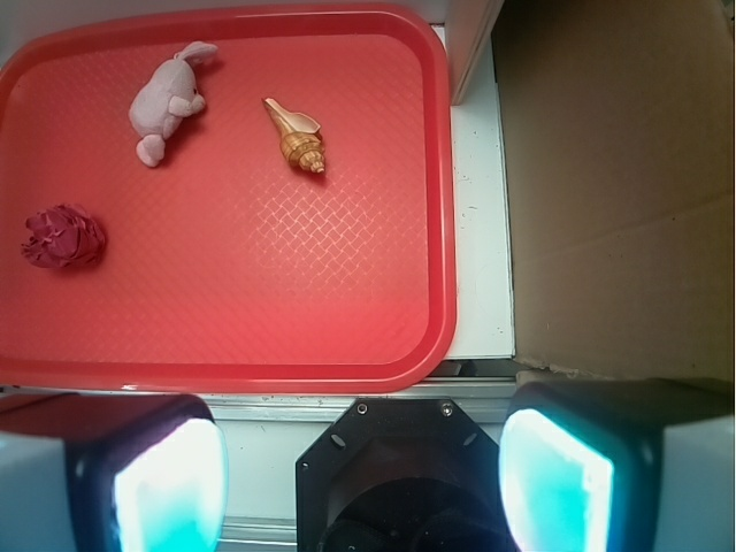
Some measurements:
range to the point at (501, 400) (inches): 11.5
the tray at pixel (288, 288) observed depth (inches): 11.8
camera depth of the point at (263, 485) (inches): 11.4
